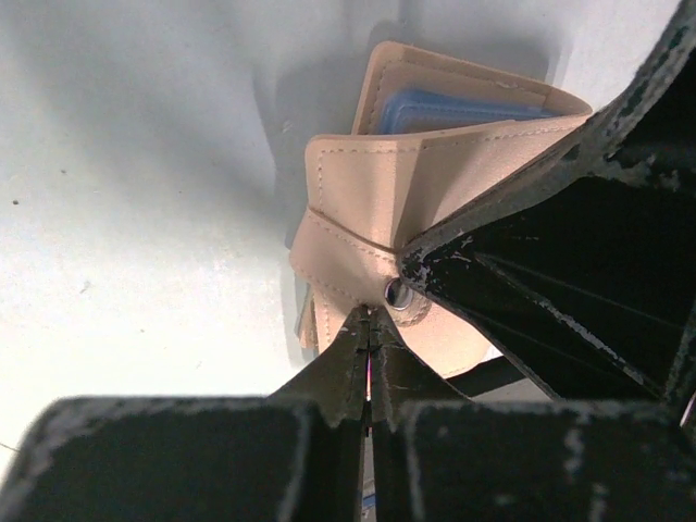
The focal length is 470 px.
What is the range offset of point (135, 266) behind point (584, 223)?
5 cm
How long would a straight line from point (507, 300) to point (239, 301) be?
8 cm
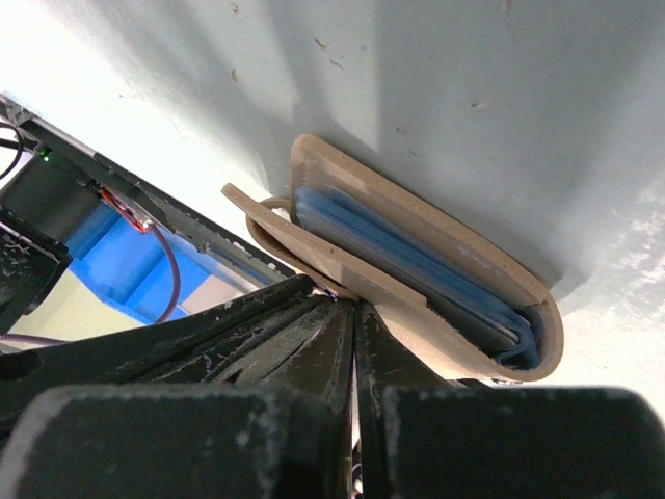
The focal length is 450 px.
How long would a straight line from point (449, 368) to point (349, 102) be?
8 cm
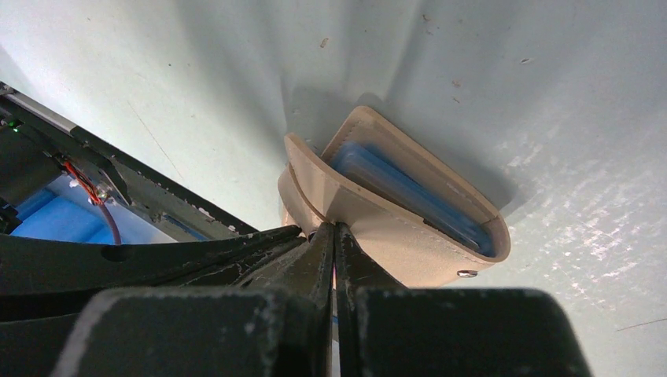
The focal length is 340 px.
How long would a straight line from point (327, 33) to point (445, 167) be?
5 cm
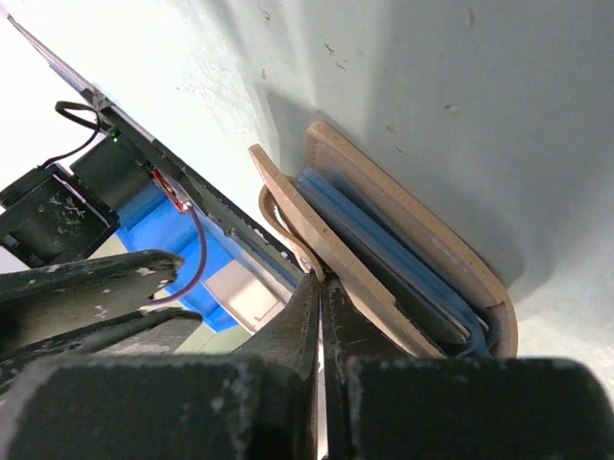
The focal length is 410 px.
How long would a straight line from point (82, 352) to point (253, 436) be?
9 cm
